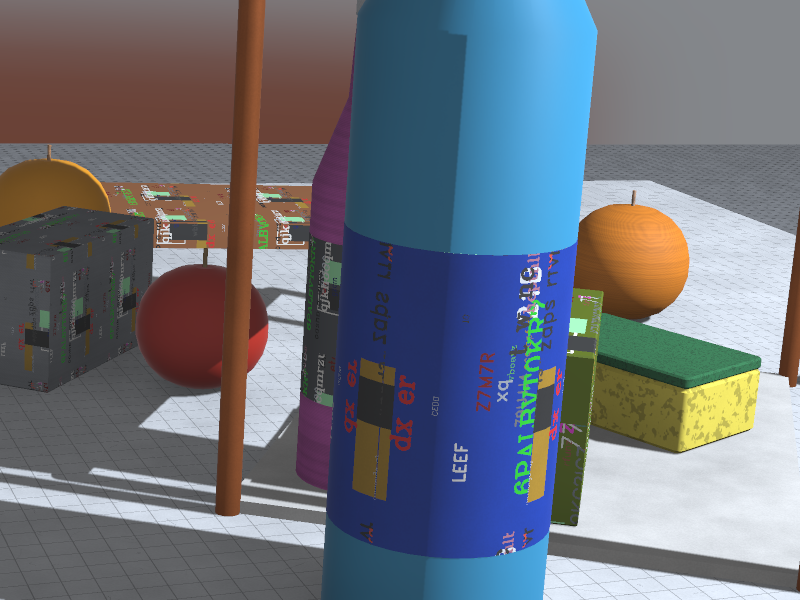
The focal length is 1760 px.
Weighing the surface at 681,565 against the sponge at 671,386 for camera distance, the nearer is the surface at 681,565.
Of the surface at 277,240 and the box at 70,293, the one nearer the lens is the box at 70,293.
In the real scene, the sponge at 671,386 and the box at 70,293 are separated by 12.7 inches, point to point.
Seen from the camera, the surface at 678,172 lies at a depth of 223.9 inches.
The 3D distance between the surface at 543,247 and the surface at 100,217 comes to 17.7 inches.
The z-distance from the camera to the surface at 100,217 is 40.1 inches.
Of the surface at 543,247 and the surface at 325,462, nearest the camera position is the surface at 543,247.
